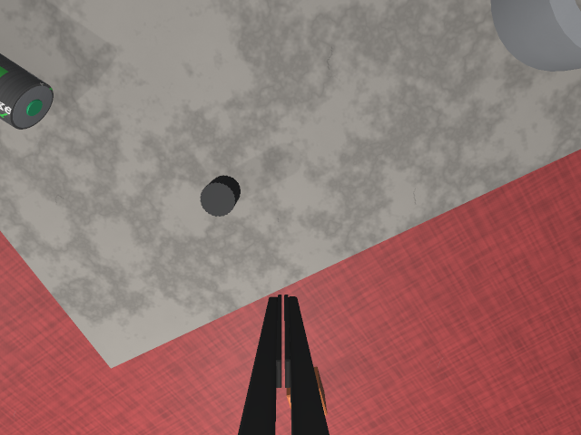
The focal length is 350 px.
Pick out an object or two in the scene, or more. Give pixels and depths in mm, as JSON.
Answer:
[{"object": "cap", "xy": [220, 196], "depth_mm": 219}]

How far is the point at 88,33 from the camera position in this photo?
8.53 inches

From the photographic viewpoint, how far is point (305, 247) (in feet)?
0.849

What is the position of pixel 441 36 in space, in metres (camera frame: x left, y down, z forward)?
(-0.095, -0.113, 0.218)

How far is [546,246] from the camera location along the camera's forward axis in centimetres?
26.2

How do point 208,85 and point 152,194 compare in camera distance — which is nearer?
point 208,85

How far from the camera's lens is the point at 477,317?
0.915 ft

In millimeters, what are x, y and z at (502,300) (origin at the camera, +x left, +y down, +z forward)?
(-167, 65, 275)

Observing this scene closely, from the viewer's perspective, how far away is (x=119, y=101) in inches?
8.99

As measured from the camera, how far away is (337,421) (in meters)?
0.309

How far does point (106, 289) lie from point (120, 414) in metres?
0.123

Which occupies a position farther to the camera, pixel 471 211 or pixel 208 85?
pixel 471 211

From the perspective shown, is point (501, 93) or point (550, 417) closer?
point (501, 93)

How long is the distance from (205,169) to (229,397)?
0.645 feet

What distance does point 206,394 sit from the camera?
29.9 cm

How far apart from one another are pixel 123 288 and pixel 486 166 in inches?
11.03

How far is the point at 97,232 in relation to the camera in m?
0.254

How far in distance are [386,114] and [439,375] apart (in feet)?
0.725
